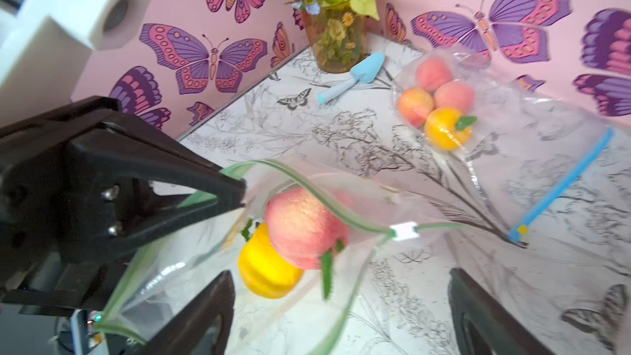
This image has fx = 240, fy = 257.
Sideways, where's the peach near (415, 104) compared to the fingertips?
Options: right by 132 mm | left by 132 mm
right by 132 mm

Does the TCP fall short of the peach near (415, 104) after 200 mm along its heading?
Options: No | Yes
Yes

does the yellow fruit near (443, 135) fall within 200 mm of gripper tips
Options: Yes | No
No

